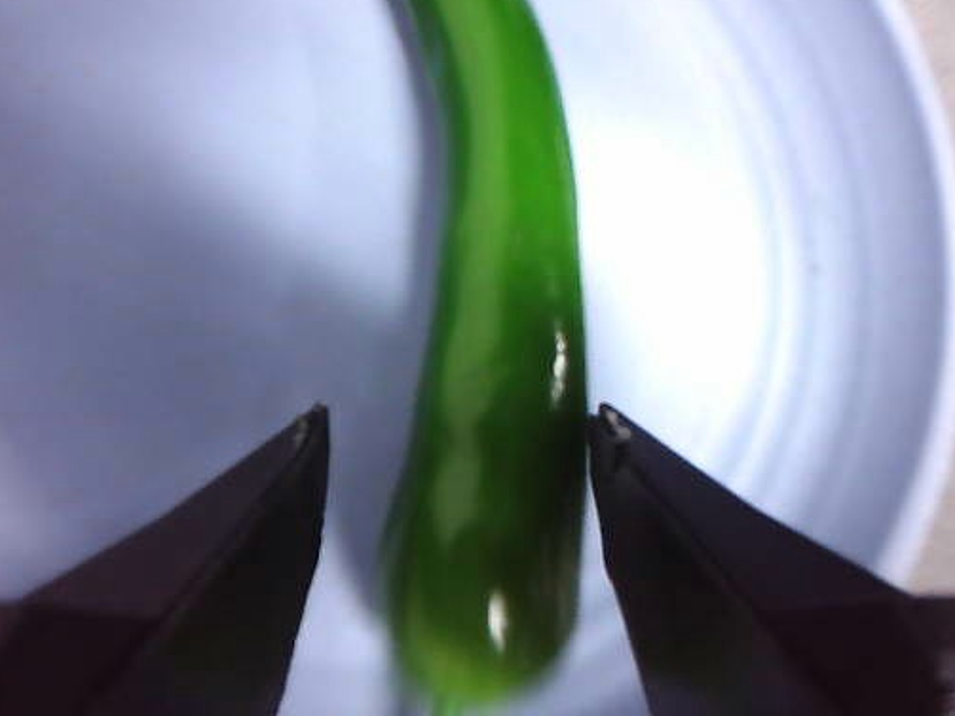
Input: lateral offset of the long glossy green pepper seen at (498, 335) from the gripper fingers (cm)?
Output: Right 0.7 centimeters.
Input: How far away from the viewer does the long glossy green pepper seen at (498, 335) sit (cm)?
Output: Around 16.3 centimeters.
